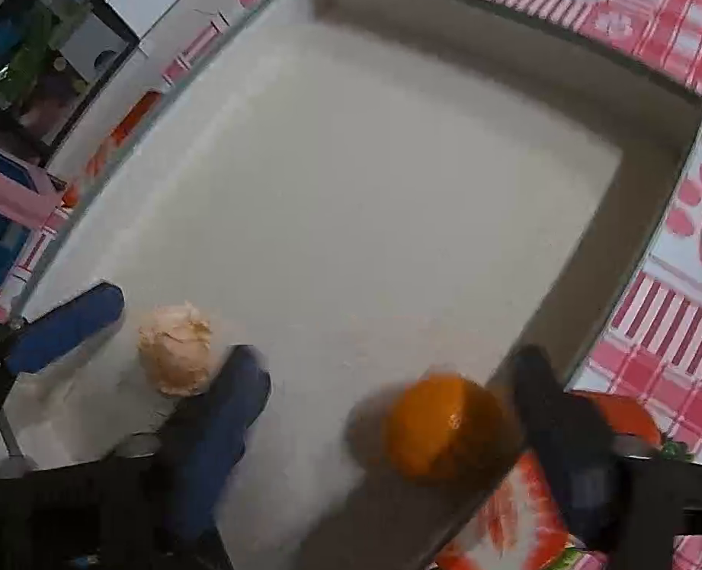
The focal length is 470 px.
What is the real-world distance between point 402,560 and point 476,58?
205 mm

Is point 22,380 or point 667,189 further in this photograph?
point 22,380

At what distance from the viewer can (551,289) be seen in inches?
5.95

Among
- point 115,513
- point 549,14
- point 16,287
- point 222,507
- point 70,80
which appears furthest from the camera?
point 70,80

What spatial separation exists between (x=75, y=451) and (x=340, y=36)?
25.7 centimetres

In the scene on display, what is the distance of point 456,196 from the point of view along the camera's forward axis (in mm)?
174

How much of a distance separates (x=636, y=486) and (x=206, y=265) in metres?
0.185

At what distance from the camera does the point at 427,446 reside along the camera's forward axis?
121mm

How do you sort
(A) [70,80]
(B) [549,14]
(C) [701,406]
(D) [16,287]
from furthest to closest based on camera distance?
(A) [70,80]
(D) [16,287]
(B) [549,14]
(C) [701,406]

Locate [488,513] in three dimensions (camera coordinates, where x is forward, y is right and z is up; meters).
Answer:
(0.139, 0.044, -0.077)

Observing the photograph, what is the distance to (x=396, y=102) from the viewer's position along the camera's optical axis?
197mm

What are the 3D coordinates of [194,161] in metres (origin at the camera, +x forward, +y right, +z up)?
(0.227, -0.082, 0.062)

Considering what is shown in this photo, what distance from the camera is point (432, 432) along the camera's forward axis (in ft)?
0.397

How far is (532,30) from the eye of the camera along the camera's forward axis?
0.153 metres

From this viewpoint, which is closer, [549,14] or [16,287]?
[549,14]

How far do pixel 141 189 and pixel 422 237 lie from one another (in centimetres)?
14.3

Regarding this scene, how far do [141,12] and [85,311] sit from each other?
1434mm

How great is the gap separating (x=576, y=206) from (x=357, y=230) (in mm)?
85

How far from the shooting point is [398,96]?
0.198m

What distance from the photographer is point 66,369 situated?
0.696 ft

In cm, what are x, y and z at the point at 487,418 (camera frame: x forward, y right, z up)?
(12.3, 3.7, -3.8)

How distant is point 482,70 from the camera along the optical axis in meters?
0.186
